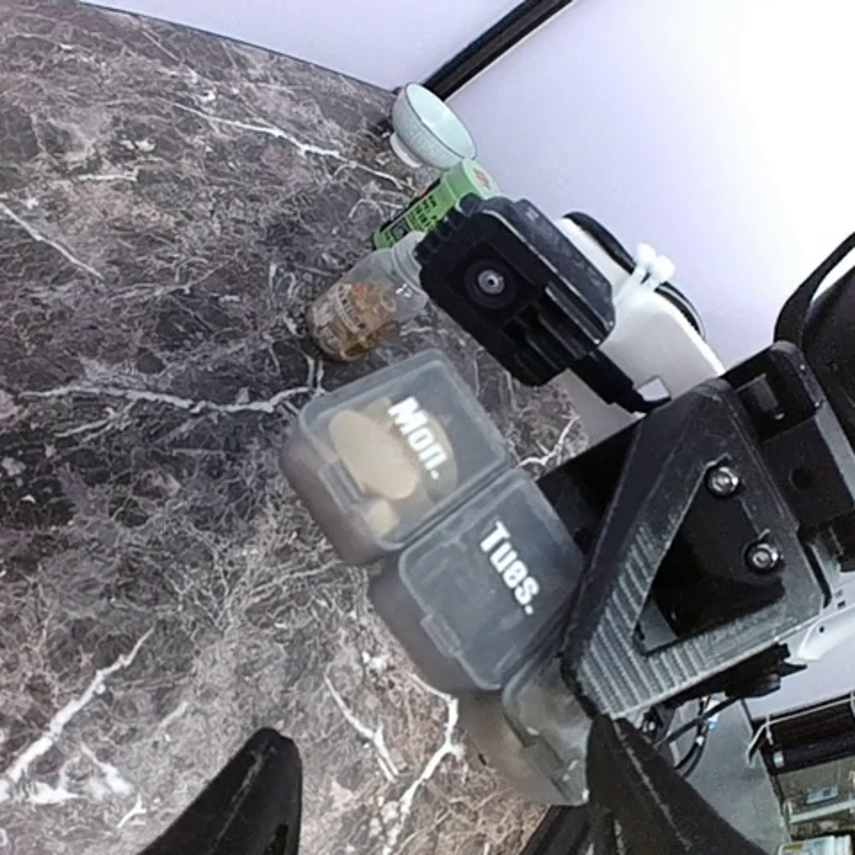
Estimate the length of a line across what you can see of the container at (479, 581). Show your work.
Physical size: about 2.7 cm
Opposite edges: (436, 526), (529, 644)
Size in pixels = sqrt((529 - 436)^2 + (644 - 526)^2) = 150 px
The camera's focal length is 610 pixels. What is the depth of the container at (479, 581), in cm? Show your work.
Depth = focal length * physical size / size in pixels = 610 * 2.7 / 150 = 11.0 cm
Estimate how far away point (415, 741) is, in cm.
31.8
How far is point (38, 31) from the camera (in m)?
0.31
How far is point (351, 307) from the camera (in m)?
0.38
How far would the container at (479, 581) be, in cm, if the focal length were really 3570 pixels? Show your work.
Depth = focal length * physical size / size in pixels = 3570 * 2.7 / 150 = 64.3 cm
